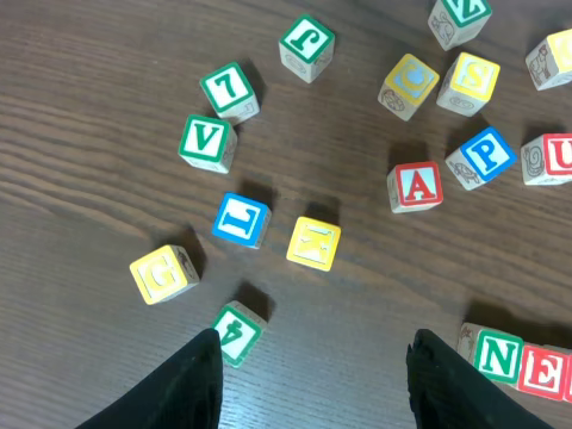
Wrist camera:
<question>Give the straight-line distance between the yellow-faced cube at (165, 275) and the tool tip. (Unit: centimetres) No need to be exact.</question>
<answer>18 cm.</answer>
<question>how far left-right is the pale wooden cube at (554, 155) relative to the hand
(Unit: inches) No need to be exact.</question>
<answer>7 in to the right.</answer>
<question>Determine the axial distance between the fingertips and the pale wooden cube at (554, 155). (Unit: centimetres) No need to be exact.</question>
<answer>19 cm.</answer>
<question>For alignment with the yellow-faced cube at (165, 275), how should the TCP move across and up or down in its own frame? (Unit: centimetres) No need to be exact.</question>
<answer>10 cm to the left, then 7 cm down.</answer>
